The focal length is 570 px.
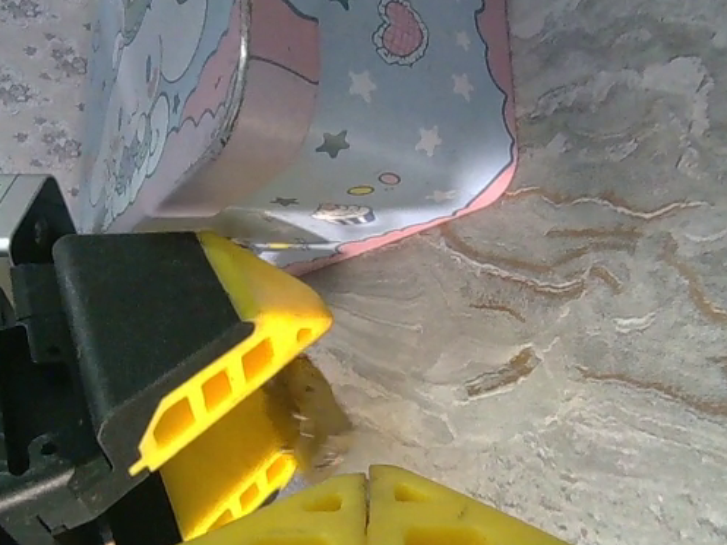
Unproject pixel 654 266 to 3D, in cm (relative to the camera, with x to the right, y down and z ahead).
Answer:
(5.7, -0.1, 11.1)

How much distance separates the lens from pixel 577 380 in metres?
0.122

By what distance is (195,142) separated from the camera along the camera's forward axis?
4.61 inches

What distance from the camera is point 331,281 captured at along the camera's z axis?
20.9cm

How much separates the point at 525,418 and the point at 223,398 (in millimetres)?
70

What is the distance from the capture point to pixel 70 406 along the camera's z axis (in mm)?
116

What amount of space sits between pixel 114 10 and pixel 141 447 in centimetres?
16.7

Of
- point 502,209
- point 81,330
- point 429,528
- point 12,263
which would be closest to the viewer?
point 429,528

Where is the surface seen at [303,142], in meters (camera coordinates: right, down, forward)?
(-0.012, -0.026, 0.115)

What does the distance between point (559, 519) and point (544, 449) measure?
15mm

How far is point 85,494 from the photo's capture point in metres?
0.107

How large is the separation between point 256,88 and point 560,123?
7.1cm

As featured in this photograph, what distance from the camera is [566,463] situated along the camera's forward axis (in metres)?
0.122

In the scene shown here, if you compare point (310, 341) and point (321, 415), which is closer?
point (310, 341)

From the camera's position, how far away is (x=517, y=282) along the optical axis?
0.138 meters

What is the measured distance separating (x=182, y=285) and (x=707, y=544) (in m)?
0.116

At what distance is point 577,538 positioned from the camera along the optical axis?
0.118m

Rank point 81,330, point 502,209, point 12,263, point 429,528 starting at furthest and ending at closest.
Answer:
point 12,263
point 502,209
point 81,330
point 429,528

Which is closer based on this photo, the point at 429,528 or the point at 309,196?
the point at 429,528

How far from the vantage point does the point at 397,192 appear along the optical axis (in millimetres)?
139

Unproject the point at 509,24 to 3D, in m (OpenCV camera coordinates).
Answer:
(0.038, -0.064, 0.149)

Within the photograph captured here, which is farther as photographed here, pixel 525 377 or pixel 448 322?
pixel 448 322

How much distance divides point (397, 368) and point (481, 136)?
0.074 m
